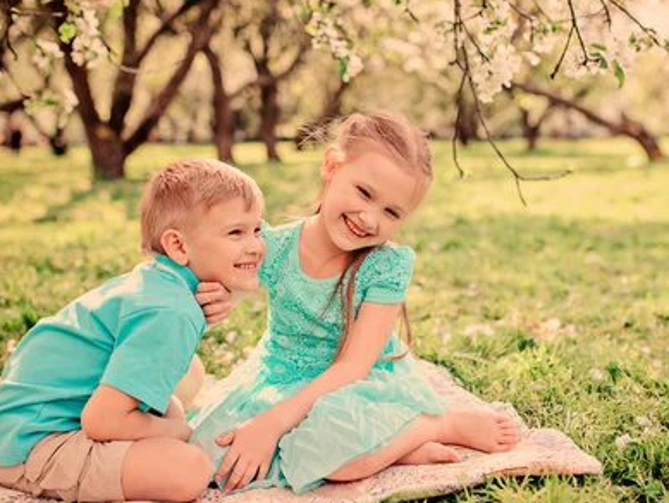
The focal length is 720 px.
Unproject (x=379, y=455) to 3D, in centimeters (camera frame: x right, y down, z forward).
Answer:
(17, 75, 261)

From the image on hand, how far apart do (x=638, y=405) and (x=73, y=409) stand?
2.41 metres

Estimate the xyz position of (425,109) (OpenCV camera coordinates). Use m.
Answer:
(4.89, -7.58, 38.27)

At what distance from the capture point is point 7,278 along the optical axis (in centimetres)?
549

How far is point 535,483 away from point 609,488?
0.83 feet

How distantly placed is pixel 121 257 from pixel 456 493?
4.68 m

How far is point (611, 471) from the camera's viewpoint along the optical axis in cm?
264

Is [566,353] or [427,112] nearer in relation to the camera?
[566,353]

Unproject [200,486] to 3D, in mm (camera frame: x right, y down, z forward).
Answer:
(-456, 801, 2441)

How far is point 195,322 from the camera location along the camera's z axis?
238 centimetres

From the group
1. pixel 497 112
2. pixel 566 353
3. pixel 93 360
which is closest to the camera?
pixel 93 360

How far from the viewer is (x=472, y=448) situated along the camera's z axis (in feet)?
9.49

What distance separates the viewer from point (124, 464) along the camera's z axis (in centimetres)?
239

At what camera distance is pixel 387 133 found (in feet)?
9.30

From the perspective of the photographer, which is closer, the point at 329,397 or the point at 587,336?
the point at 329,397

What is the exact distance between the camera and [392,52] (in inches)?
215

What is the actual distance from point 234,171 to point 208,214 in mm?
227

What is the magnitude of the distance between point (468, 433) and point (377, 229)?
0.89 meters

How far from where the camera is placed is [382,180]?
2783 millimetres

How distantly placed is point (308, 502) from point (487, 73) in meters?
2.20

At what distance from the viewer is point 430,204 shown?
441 inches

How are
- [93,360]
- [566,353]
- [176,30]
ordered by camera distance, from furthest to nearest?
1. [176,30]
2. [566,353]
3. [93,360]
